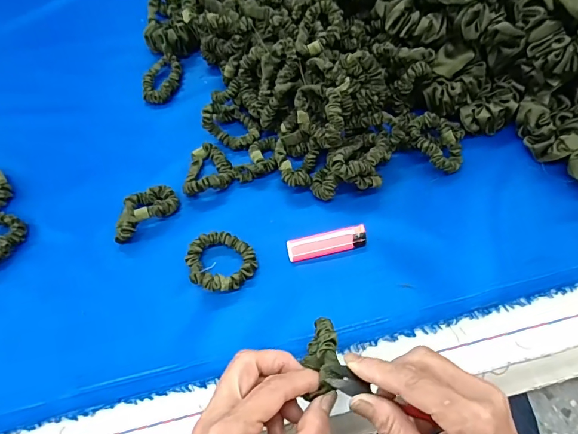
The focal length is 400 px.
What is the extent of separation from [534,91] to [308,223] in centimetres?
30.0

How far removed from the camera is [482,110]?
0.453 m

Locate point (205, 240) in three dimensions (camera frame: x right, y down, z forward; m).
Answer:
(-0.084, 0.023, 0.416)

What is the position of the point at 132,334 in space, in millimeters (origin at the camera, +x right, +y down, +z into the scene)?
(-148, 112, 394)

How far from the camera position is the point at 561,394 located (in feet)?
3.233

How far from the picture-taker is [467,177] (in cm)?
43.9

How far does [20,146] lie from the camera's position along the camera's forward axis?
56.8 cm

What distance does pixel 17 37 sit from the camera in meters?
0.719

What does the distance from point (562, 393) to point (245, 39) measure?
3.718ft

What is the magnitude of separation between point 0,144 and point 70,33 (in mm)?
261

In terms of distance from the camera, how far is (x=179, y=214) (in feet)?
1.488

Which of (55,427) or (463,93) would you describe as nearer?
(55,427)

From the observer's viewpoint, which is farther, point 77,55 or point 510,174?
point 77,55

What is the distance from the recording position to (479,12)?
1.400 ft

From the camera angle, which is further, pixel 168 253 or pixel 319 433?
pixel 168 253

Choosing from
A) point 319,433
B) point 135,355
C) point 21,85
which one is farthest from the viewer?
point 21,85

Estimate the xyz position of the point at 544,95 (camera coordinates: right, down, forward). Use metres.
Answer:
(0.296, -0.140, 0.440)

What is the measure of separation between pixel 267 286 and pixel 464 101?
312 mm

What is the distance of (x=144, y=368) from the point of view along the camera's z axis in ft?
1.219

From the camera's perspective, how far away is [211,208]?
45.8 cm

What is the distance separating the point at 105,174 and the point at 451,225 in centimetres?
42.4

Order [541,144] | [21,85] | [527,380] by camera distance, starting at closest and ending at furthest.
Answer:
[527,380]
[541,144]
[21,85]

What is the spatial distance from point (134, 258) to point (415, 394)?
32.3 centimetres
